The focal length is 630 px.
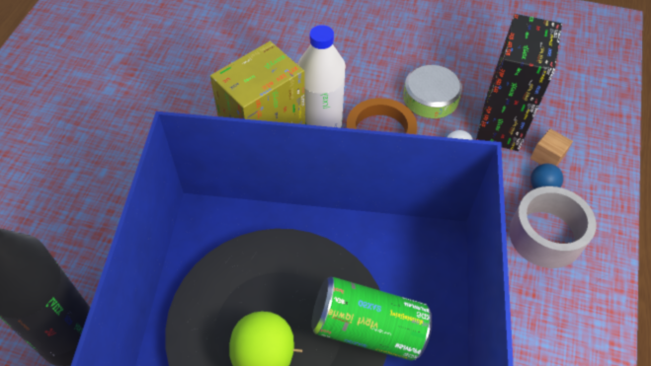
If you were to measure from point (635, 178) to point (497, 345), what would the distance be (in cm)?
42.5

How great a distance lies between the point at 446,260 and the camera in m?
0.818

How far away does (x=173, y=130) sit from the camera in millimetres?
756

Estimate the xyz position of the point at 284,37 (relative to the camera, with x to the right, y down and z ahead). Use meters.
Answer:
(-0.068, -0.242, 1.054)

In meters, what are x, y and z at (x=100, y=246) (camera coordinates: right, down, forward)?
(-0.300, 0.084, 0.824)

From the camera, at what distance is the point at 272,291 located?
0.784 metres

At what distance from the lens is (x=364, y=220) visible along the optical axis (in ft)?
2.791

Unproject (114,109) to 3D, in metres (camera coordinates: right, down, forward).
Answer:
(-0.325, -0.112, 0.959)

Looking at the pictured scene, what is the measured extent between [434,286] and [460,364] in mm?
103

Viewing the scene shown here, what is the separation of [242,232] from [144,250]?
5.89 inches

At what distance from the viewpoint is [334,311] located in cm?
66.7

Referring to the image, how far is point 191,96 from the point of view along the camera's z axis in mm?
977

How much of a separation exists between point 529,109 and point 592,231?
180 mm

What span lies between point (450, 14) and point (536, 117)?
0.253m

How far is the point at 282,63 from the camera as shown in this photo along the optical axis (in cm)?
77.5

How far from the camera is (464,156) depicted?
0.738 meters

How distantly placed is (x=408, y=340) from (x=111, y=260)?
32.5 centimetres

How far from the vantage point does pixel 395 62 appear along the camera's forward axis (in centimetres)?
102.4
